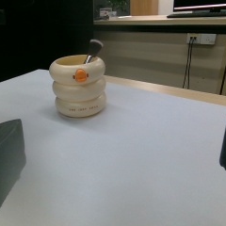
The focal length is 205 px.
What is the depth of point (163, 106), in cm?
40.0
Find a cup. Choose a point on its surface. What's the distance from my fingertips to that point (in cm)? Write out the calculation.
Where the fingertips would meet: at (120, 124), depth ≈ 11.2 cm
Cup: at (78, 92), depth ≈ 35.2 cm
Forward = object depth - fingertip depth = 35.2 - 11.2 = 24.0 cm
Right of the fingertips ≈ -5.3 cm
Down from the fingertips ≈ -4.1 cm
Total distance = √(forward² + right² + down²) = √(24.0² + (-5.3)² + (-4.1)²) = 24.9 cm
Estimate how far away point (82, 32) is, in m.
1.424
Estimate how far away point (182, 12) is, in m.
1.658
